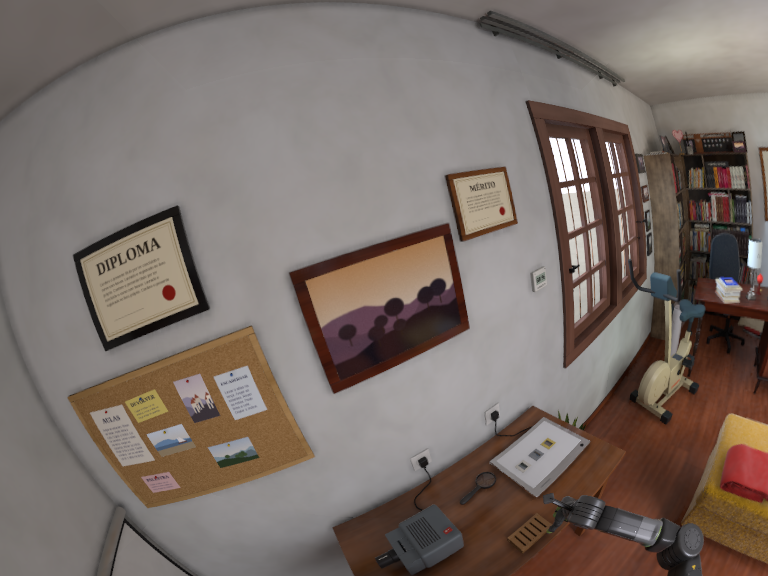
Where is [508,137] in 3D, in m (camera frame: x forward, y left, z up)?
(1.014, -0.508, 0.614)

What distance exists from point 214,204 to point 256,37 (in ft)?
1.777

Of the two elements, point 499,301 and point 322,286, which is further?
point 499,301

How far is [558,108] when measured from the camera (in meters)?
1.128

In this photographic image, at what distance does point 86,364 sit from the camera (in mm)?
509

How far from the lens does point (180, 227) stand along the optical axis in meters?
0.595

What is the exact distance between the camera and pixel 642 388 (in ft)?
4.672

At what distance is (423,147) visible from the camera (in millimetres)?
863

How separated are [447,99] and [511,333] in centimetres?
94.9

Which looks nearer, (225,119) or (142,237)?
(142,237)

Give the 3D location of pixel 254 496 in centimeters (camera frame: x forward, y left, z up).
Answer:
(76.3, 44.7, -71.9)

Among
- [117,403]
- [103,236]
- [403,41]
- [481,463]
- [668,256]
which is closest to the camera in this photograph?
[103,236]

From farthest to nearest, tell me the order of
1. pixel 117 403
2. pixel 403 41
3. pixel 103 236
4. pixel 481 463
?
pixel 481 463 > pixel 403 41 > pixel 117 403 > pixel 103 236

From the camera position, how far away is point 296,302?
2.511 feet

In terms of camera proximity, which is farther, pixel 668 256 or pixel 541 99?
pixel 668 256

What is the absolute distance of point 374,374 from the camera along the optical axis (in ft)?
2.849

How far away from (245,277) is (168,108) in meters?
0.537

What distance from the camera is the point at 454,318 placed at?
0.971m

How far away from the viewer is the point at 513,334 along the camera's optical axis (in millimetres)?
1142

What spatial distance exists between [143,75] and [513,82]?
1415mm

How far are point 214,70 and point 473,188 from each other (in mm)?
911

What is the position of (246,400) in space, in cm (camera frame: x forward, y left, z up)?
(72.0, 38.6, -31.6)

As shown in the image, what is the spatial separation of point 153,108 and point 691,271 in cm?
471.2
